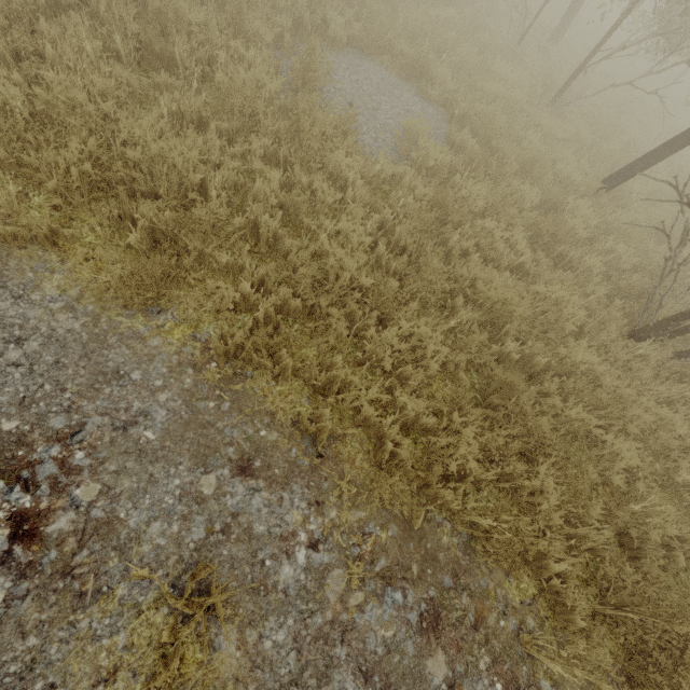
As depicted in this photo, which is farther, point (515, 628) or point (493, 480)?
point (493, 480)

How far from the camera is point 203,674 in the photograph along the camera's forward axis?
2.06 meters

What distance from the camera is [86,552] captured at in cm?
212

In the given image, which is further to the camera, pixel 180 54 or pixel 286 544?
pixel 180 54

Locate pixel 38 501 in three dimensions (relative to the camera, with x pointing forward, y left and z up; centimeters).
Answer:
(215, 191, -98)

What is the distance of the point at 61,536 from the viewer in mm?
2117

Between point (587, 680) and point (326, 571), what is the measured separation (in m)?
2.43

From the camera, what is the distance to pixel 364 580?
2.61 metres

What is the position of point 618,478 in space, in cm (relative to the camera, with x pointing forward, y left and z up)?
(349, -277, -135)

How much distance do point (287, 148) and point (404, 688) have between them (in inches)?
204

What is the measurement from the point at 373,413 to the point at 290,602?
1477 mm

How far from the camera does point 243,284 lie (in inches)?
123

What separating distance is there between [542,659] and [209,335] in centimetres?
368

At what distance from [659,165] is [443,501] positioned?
12.2 metres

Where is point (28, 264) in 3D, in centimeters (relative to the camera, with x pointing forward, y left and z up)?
(279, 256, 65)

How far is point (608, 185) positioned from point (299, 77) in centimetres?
625

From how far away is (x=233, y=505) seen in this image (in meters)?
2.53

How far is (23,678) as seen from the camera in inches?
71.3

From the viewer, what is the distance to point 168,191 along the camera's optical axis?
3.43m

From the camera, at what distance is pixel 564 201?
6.02 m

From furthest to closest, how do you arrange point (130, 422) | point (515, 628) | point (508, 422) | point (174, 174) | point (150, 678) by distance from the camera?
point (508, 422) → point (174, 174) → point (515, 628) → point (130, 422) → point (150, 678)

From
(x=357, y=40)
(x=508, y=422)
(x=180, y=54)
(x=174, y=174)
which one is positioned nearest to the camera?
(x=174, y=174)

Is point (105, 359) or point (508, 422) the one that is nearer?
point (105, 359)
